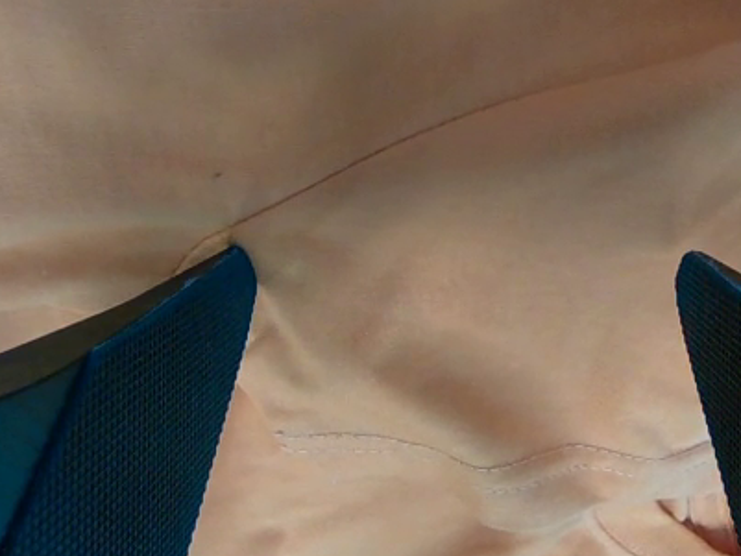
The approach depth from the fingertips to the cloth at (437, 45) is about 2 cm.
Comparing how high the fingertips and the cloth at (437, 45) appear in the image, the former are lower.
